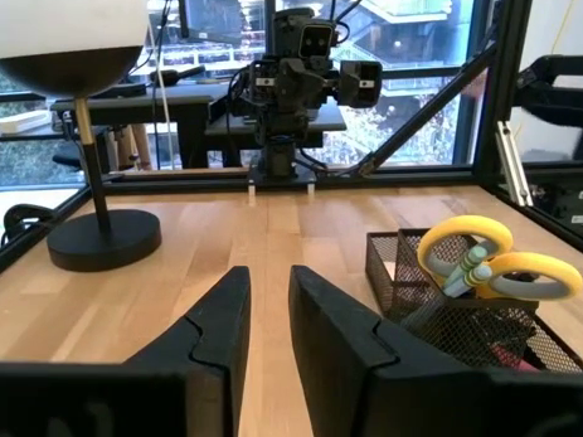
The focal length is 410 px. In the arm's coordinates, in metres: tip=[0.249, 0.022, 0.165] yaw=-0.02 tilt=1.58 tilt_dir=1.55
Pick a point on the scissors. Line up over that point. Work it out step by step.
Scissors: pixel (560, 283)
Going straight down, the gripper lands: below the image
Gap right in the image ≈ 0.157 m
Gap up in the image ≈ 0.091 m
Image right, in the arm's axes = (cos(yaw), sin(yaw)) = (cos(-0.02), sin(-0.02)) = (1.000, -0.020)
Image up, in the arm's axes = (-sin(yaw), cos(yaw)) = (0.020, 1.000)
Move = gap right × image right + gap up × image up = 0.157 × (1.000, -0.020) + 0.091 × (0.020, 1.000) = (0.159, 0.088) m
New position = tip + move = (0.249, 0.022) + (0.159, 0.088) = (0.408, 0.110) m
Distance to move = √(0.159² + 0.088²) = 0.182 m
Lined up before moving (within 0.02 m)? 0.182 ≥ 0.02, so no
